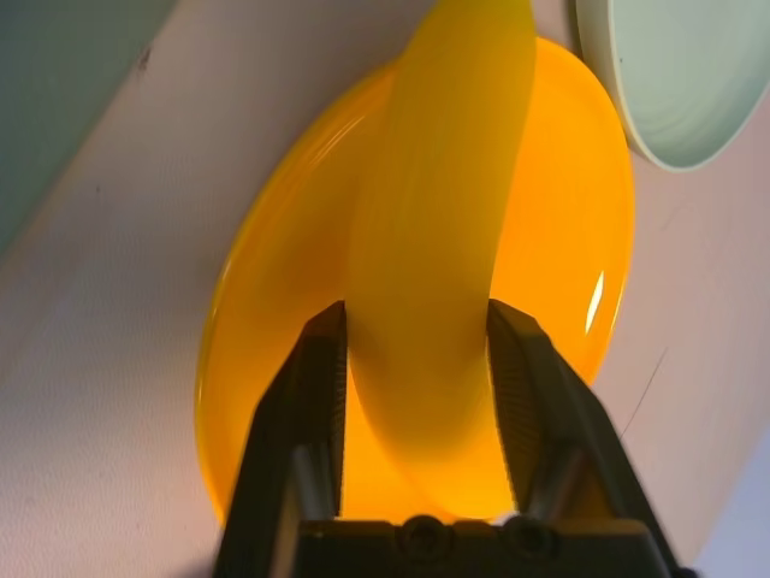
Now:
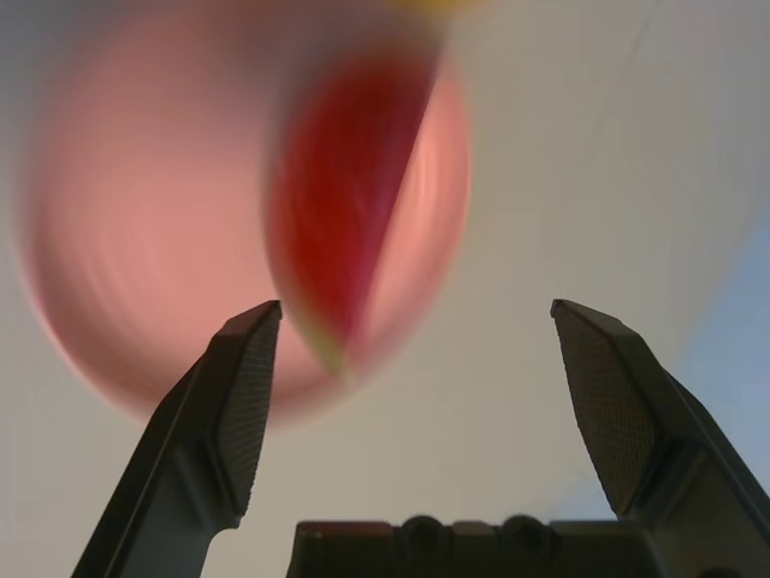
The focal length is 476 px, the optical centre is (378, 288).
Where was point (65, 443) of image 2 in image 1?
out of view
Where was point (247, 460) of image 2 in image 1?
on the gripper
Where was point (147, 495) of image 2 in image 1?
on the gripper
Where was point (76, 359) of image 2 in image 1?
out of view
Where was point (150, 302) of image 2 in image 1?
out of view
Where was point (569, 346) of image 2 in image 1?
on the gripper
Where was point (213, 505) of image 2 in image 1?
on the gripper
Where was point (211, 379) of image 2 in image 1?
on the gripper
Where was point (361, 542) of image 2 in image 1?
on the gripper
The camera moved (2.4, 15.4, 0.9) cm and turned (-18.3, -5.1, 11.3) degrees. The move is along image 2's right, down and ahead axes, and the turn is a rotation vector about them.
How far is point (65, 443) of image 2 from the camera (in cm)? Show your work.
Same point in image 1: out of view, so can't triangulate
Depth ≈ 19.9 cm
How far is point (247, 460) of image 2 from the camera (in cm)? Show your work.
Same point in image 1: it moves with the camera, so can't triangulate
Depth ≈ 9.5 cm
